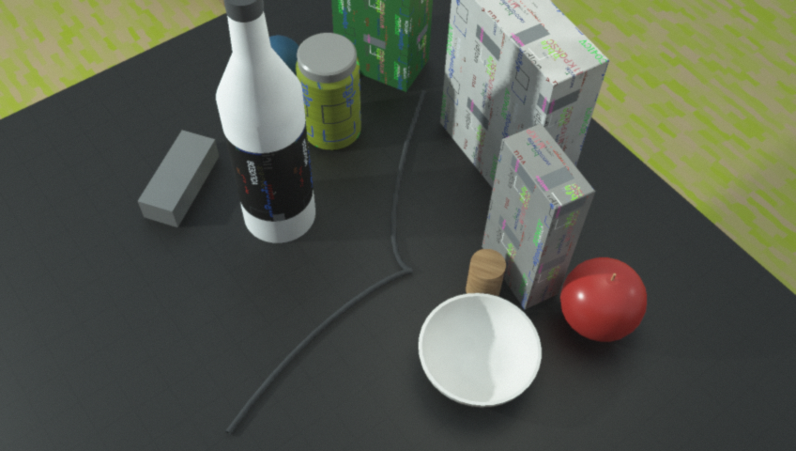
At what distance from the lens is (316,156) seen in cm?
95.0

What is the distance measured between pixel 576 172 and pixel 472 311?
0.607ft

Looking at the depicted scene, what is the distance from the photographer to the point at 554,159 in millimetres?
729

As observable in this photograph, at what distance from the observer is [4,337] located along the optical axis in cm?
82.0

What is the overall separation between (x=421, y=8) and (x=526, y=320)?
0.37m

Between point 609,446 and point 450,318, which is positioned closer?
point 609,446

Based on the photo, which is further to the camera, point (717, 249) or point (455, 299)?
point (717, 249)

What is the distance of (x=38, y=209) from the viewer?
35.59 inches

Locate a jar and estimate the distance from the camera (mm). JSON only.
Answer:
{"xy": [329, 89], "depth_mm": 868}

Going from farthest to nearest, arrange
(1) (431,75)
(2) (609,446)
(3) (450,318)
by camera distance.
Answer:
(1) (431,75), (3) (450,318), (2) (609,446)

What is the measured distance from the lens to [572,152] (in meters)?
0.85

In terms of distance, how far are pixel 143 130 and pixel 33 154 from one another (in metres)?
0.12

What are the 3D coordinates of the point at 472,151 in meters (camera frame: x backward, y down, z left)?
(-0.935, -0.081, -0.082)

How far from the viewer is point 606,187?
3.063 ft

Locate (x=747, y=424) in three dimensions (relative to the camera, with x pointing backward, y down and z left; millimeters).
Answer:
(-785, 184, -324)

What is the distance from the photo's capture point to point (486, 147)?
2.951 feet

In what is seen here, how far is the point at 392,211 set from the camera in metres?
0.90

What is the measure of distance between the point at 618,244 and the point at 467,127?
0.665 feet
